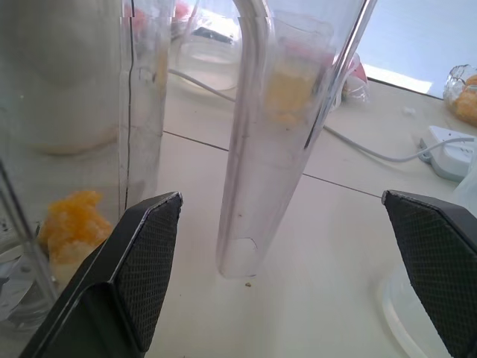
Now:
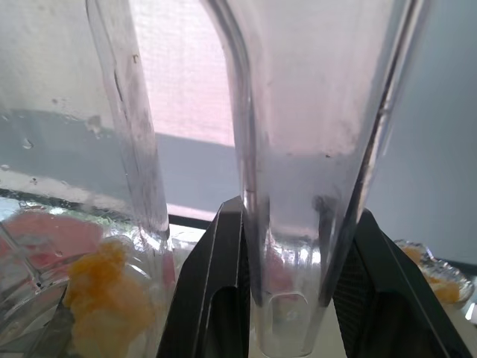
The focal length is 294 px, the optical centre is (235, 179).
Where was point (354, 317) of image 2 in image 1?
on the gripper
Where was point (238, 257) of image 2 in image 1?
on the gripper
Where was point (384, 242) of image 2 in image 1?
on the gripper
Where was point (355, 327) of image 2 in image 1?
on the gripper
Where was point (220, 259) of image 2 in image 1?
on the gripper
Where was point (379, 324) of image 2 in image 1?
on the gripper
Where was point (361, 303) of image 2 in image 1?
on the gripper
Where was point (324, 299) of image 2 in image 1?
on the gripper
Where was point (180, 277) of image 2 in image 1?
on the gripper
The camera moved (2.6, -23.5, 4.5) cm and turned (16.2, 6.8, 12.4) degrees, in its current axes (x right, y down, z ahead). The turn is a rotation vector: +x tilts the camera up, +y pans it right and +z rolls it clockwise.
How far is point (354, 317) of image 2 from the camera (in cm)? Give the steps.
Match in image 1: it moves with the camera, so can't triangulate
Depth by eye ≈ 6.7 cm
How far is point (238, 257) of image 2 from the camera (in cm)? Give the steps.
Match in image 1: it moves with the camera, so can't triangulate
Depth by eye ≈ 6.4 cm
